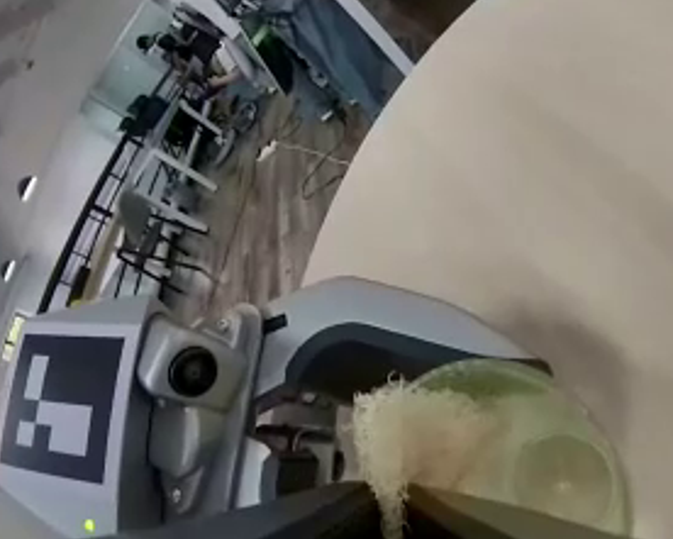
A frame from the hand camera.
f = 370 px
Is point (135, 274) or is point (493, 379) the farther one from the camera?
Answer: point (135, 274)
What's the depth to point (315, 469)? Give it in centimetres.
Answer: 13.7 cm
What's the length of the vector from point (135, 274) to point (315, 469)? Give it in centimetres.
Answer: 301.6 cm
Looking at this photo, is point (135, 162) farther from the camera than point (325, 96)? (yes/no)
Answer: yes
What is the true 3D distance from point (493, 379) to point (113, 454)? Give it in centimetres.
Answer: 12.6 cm
